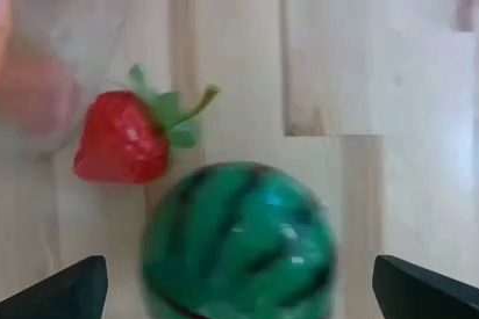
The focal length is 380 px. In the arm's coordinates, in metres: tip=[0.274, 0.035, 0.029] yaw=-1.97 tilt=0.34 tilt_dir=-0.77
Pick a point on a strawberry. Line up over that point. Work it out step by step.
Strawberry: at (124, 137)
Spot straight below the gripper: (252, 271)
Gap right in the image ≈ -0.037 m
Gap up in the image ≈ 0.040 m
Image right, in the arm's axes = (cos(yaw), sin(yaw)) = (cos(-1.97), sin(-1.97)) = (-0.389, -0.921)
Image up, in the arm's axes = (-sin(yaw), cos(yaw)) = (0.921, -0.389)
Move = gap right × image right + gap up × image up = -0.037 × (-0.389, -0.921) + 0.040 × (0.921, -0.389) = (0.051, 0.019) m
Target = tip + move = (0.274, 0.035) + (0.051, 0.019) = (0.325, 0.054) m
Length of the move = √(0.051² + 0.019²) = 0.054 m
Lined up to begin with (within 0.02 m)? 0.054 ≥ 0.02, so no
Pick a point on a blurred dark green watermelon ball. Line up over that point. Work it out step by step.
Blurred dark green watermelon ball: at (235, 266)
Spot straight below the gripper: (252, 271)
Gap right in the image ≈ -0.007 m
Gap up in the image ≈ 0.004 m
Image right, in the arm's axes = (cos(yaw), sin(yaw)) = (cos(-1.97), sin(-1.97)) = (-0.389, -0.921)
Image up, in the arm's axes = (-sin(yaw), cos(yaw)) = (0.921, -0.389)
Move = gap right × image right + gap up × image up = -0.007 × (-0.389, -0.921) + 0.004 × (0.921, -0.389) = (0.006, 0.005) m
Target = tip + move = (0.274, 0.035) + (0.006, 0.005) = (0.280, 0.040) m
Length of the move = √(0.006² + 0.005²) = 0.008 m
Lined up to begin with (within 0.02 m)? 0.008 < 0.02, so yes
